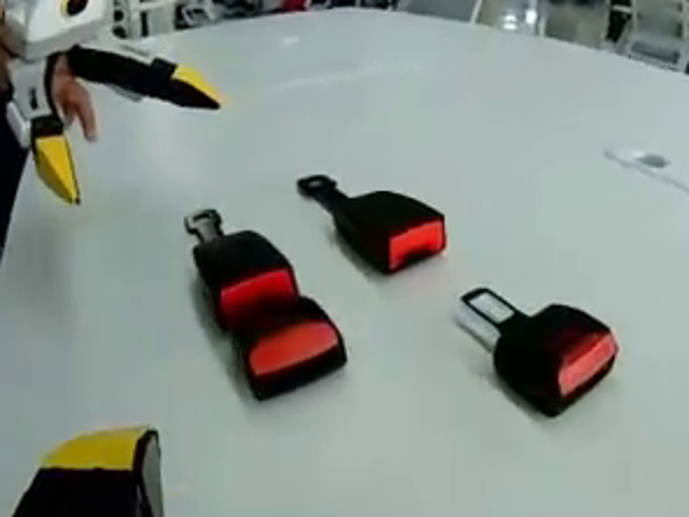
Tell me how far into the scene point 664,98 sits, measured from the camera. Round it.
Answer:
69 cm
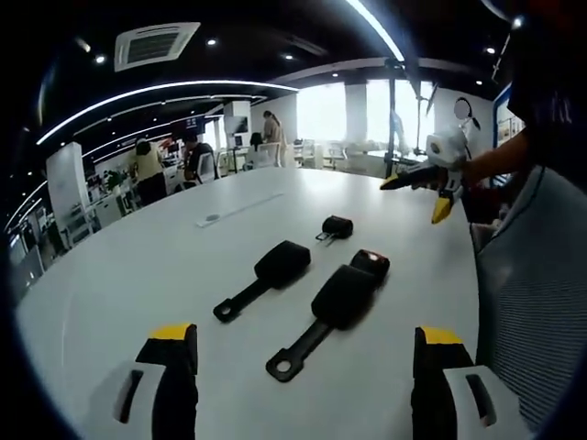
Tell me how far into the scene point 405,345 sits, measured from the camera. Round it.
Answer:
15 cm
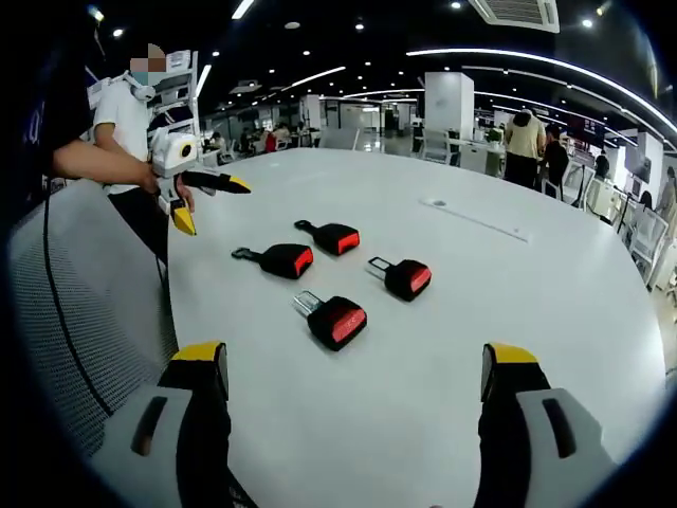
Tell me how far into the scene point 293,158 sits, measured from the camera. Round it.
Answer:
125 cm
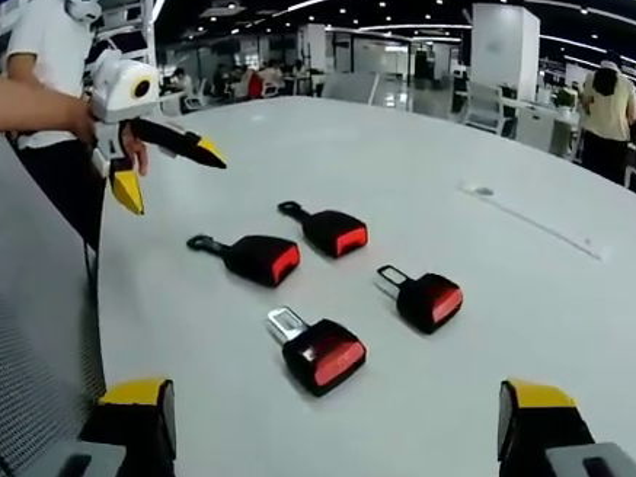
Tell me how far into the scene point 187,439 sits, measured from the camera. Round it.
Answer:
17 cm
